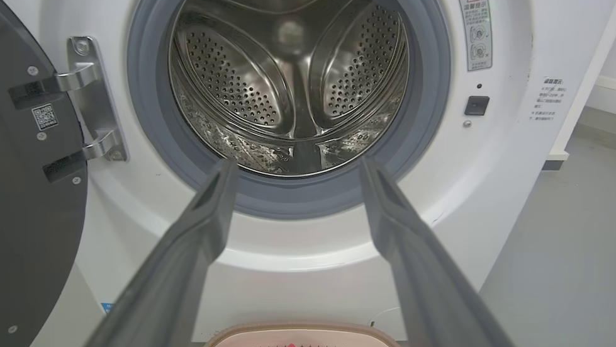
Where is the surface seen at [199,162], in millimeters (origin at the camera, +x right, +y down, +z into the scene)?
(-138, -14, 388)

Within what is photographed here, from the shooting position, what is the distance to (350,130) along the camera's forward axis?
74.1 cm

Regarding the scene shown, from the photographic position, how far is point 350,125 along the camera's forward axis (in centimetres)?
74.5

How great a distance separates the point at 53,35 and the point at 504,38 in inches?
17.27

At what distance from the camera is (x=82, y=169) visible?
30.8 centimetres

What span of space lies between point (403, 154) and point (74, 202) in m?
0.363

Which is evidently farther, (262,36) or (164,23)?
(262,36)

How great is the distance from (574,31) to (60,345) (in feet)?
2.943

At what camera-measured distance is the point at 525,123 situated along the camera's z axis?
327mm

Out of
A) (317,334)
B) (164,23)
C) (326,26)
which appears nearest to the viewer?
(164,23)

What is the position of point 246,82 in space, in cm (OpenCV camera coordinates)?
(-14.5, -21.3, 70.3)

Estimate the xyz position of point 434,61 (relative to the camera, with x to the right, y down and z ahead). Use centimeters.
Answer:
(12.8, -11.4, 30.5)

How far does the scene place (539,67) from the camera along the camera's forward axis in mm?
292

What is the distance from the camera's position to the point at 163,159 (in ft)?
1.192

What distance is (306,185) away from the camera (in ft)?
1.493

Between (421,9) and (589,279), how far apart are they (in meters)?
0.831

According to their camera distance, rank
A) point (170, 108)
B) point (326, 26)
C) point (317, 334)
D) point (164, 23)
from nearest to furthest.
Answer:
point (164, 23) → point (170, 108) → point (317, 334) → point (326, 26)

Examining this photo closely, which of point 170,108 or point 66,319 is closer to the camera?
point 170,108

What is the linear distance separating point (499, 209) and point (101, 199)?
50.0 centimetres

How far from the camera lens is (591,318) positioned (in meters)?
0.648

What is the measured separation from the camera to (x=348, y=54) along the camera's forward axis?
67.2 cm

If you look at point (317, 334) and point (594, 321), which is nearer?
point (317, 334)

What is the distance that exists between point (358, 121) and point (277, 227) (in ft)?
1.311
